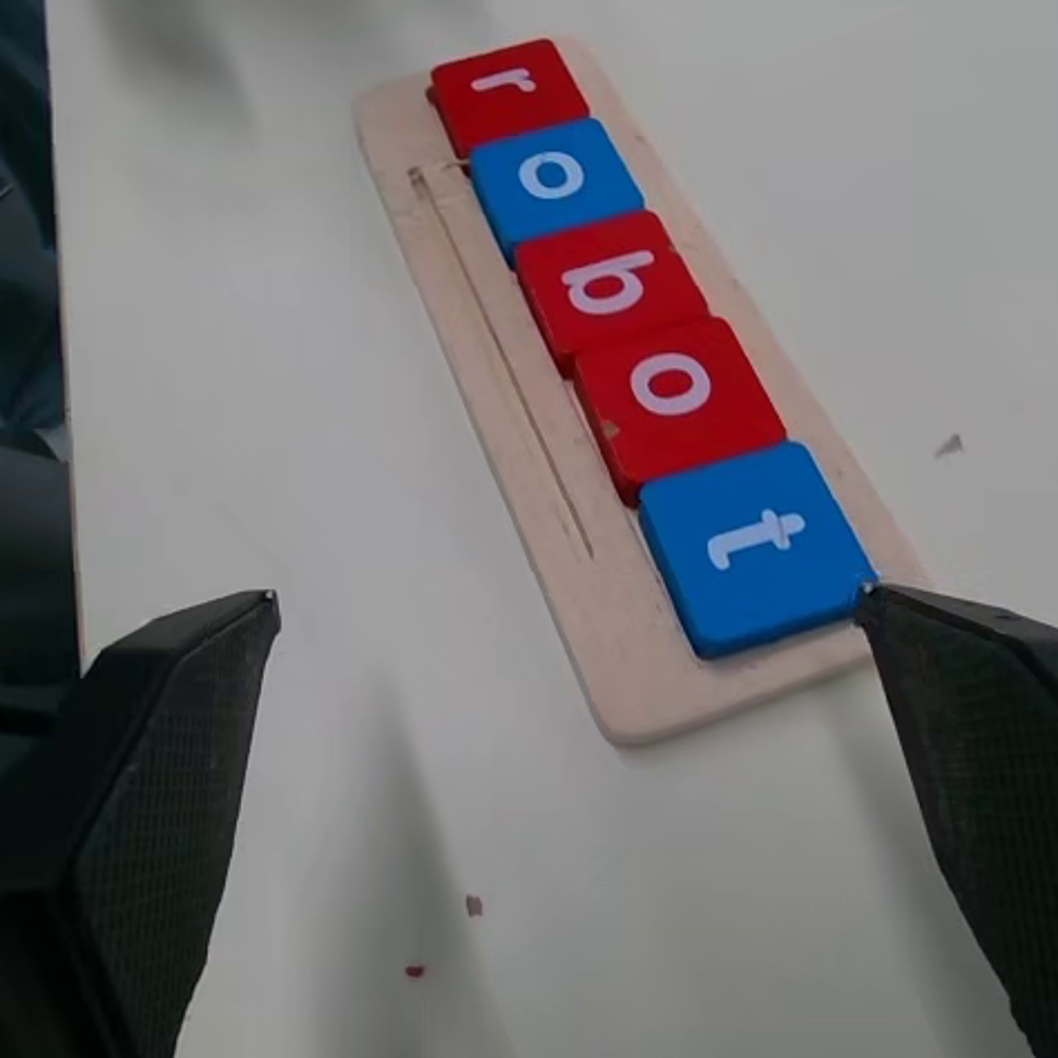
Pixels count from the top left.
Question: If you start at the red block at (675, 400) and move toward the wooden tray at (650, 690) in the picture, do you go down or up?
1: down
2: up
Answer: 1

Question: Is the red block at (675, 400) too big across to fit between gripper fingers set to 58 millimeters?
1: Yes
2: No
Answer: 2

